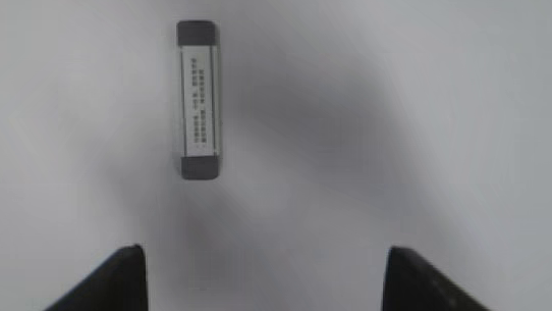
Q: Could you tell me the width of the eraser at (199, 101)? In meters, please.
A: 0.016 meters
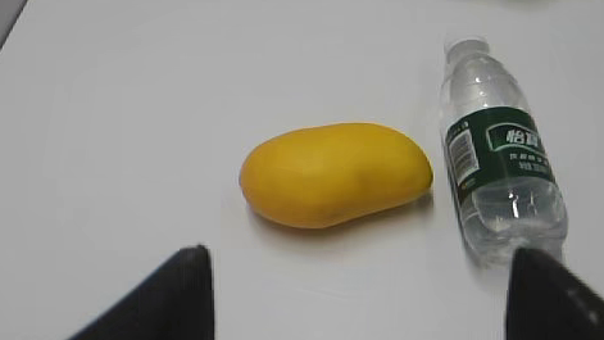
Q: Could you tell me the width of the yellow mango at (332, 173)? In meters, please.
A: 0.062 meters
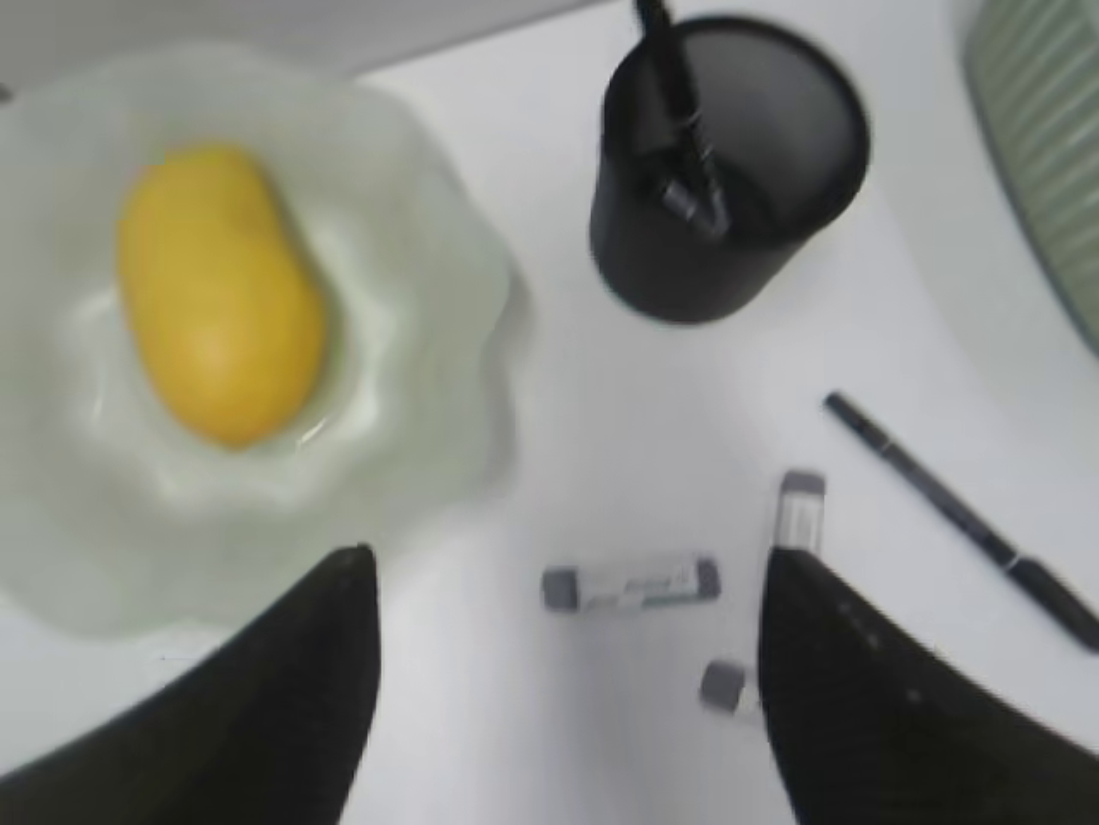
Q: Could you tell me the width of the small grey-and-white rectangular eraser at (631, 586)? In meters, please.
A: 0.018 meters
